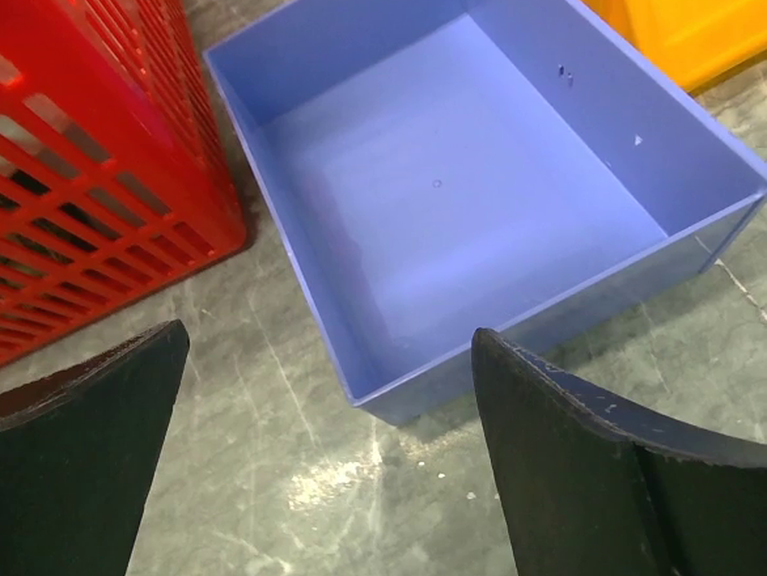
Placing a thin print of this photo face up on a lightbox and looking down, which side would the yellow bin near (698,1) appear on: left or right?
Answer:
right
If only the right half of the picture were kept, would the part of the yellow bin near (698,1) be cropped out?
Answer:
no
